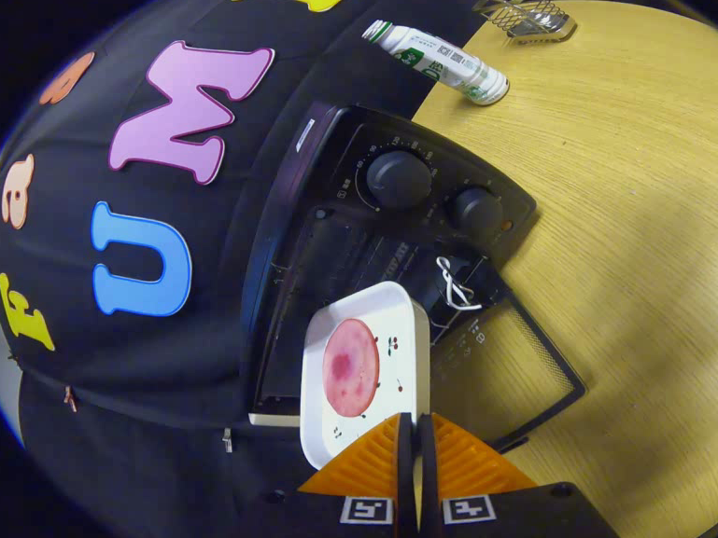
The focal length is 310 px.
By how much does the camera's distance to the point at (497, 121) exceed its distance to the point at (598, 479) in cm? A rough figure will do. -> 19 cm
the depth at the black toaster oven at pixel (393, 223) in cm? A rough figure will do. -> 19 cm
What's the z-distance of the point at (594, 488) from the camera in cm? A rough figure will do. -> 11 cm
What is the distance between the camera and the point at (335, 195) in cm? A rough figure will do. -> 17 cm
